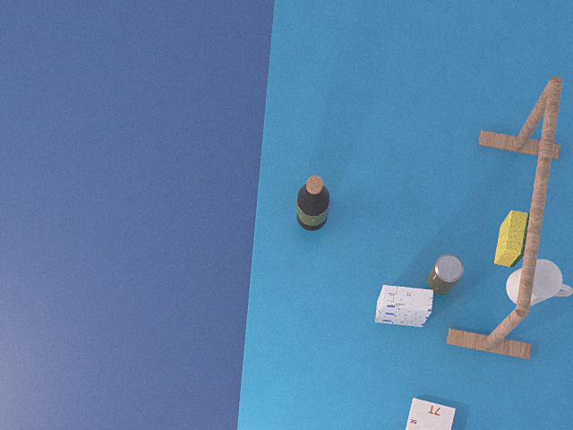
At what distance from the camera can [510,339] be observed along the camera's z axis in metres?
2.418

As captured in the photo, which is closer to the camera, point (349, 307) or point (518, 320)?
point (518, 320)

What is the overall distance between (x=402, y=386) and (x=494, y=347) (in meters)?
0.192

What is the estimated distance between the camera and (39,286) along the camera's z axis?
10.048 feet

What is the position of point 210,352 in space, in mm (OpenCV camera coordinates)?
(-182, 330, 3022)

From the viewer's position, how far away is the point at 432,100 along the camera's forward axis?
254.1cm

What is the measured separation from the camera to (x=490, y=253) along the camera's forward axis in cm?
246.1

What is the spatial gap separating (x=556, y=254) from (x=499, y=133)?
26.6 centimetres

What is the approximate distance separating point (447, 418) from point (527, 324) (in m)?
0.247

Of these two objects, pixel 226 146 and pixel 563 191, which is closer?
pixel 563 191

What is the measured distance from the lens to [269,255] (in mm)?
2459

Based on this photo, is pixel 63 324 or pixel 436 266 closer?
pixel 436 266

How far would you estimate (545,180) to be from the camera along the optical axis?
2.118 meters

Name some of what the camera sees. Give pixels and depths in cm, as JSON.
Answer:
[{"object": "bottle", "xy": [312, 204], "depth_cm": 231.7}, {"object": "sponge", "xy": [512, 239], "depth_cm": 216.1}]

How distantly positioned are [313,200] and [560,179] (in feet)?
1.752

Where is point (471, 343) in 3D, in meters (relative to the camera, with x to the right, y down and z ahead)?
(0.353, 0.245, 2.404)

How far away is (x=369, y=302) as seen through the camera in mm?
2436

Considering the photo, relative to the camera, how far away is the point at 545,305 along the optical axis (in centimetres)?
243.5
